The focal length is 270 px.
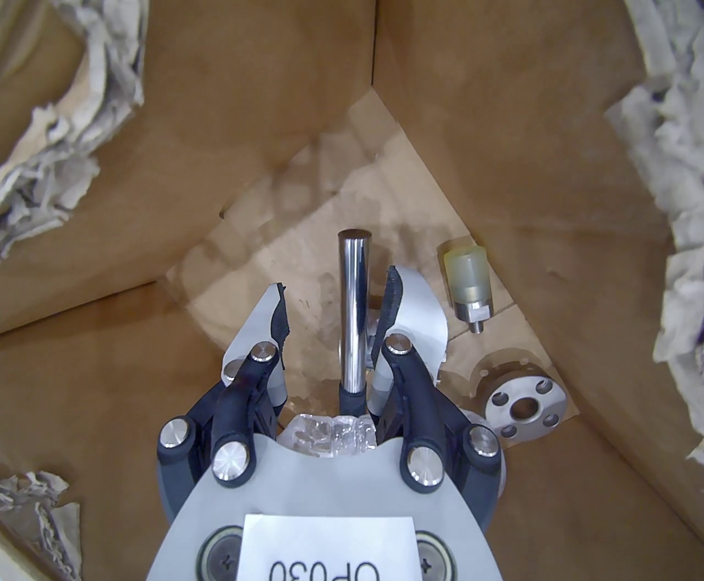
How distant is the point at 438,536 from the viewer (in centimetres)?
6.2

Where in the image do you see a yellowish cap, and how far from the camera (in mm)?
(467, 283), 168 mm

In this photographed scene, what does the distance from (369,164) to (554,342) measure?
0.17 meters

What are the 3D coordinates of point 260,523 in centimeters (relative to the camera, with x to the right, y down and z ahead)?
(-1.9, 5.9, 6.1)

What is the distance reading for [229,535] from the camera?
61 millimetres

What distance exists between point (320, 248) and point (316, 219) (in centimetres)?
2.2

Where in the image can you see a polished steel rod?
[355,286]

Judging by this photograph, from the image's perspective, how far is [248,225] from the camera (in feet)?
0.66

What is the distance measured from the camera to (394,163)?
17.6 centimetres

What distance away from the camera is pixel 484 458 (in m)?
0.08

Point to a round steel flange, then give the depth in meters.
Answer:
(522, 410), 0.185 meters

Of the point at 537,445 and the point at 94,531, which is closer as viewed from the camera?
the point at 94,531

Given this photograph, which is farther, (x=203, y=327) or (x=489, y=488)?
(x=203, y=327)

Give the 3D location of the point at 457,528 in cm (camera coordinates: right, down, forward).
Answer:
(3.1, 6.3, 6.3)

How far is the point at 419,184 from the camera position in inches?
7.00

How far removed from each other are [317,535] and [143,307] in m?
0.22

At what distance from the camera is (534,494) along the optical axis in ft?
0.57

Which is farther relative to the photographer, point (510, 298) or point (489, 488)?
point (510, 298)

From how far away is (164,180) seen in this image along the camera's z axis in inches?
4.56
